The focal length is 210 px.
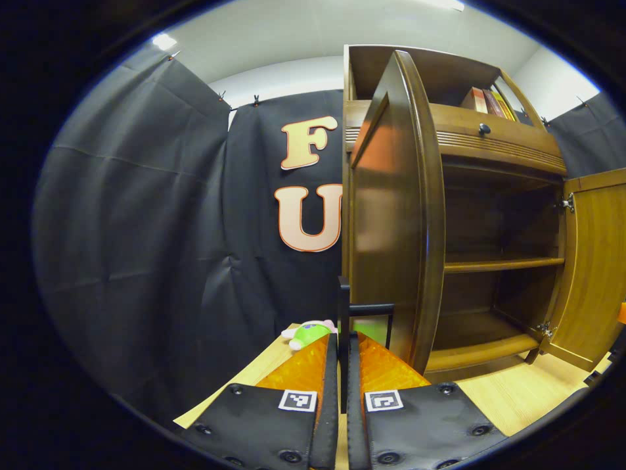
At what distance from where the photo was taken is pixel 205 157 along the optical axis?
0.926 meters

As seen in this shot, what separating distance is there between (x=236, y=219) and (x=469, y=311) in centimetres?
116.7

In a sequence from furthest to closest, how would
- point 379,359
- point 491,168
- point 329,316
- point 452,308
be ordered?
point 329,316 > point 452,308 > point 491,168 > point 379,359

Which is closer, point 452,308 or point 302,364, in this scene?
point 302,364

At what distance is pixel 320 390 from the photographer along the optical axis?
0.216 ft

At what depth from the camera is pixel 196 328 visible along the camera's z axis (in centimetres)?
75.1

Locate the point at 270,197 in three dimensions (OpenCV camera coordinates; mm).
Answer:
(-210, -208, 1009)

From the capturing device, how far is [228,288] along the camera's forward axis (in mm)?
937

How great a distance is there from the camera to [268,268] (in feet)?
3.334

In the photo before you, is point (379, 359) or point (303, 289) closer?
point (379, 359)

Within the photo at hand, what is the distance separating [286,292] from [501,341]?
93.2cm

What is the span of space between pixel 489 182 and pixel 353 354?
0.598 meters

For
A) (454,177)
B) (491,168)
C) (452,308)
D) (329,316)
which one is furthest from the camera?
(329,316)

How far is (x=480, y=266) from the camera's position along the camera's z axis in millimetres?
302

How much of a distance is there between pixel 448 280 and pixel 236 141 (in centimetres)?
131.0

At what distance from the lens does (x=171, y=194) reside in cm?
74.6

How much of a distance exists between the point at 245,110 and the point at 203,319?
134.4cm

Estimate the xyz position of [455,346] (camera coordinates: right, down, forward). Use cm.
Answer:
(40.2, 37.4, 42.6)

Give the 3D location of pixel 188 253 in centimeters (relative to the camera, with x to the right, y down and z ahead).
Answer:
(-56.1, 8.8, 81.7)

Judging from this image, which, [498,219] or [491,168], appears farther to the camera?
[498,219]

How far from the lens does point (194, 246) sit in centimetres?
85.5

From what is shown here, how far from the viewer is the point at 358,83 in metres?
0.648

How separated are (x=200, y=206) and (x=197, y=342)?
2.355 feet
